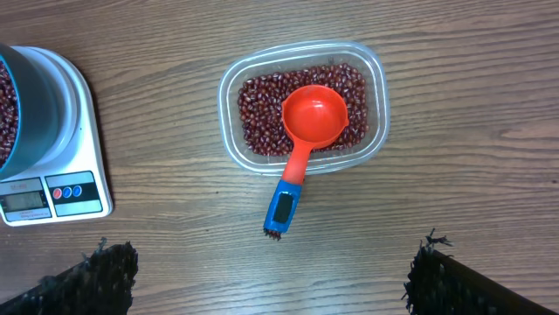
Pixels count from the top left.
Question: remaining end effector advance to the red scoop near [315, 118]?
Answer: Approximately 20.1 centimeters.

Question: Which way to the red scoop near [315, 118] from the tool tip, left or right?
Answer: Right.

